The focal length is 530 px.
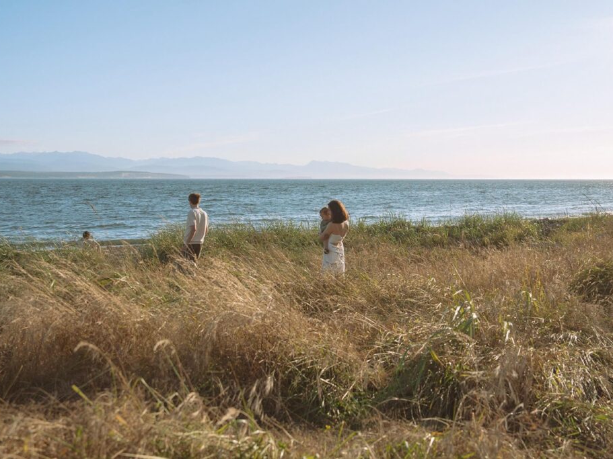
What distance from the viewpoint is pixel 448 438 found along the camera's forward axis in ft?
10.2

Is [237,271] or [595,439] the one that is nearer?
[595,439]

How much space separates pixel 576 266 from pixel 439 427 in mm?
4463

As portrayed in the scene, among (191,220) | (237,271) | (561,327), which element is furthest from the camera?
(191,220)

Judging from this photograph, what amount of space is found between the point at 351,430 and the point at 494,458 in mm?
1044

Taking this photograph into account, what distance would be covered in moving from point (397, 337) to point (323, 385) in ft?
3.48

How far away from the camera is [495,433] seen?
10.8 ft

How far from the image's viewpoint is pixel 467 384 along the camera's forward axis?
4030 mm

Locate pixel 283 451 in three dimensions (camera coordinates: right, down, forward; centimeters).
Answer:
(-13, 130, 310)

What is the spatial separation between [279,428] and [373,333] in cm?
166

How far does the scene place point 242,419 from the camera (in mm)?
3471

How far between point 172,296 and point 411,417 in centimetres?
284

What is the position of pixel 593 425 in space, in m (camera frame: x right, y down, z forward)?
(2.05, 1.40, 3.79)

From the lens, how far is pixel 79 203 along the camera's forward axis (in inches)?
1887

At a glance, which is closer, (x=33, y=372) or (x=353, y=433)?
(x=353, y=433)

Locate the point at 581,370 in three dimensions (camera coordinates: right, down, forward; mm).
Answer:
(2228, 1147, 4312)

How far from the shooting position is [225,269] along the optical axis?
632cm

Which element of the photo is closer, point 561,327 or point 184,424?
point 184,424

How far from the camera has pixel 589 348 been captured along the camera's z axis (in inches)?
187

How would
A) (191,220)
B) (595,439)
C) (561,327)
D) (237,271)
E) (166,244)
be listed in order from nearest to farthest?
(595,439) → (561,327) → (237,271) → (191,220) → (166,244)

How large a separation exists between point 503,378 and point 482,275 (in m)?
3.15

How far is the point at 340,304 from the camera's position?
5.86m

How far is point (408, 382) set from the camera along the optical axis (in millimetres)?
4190
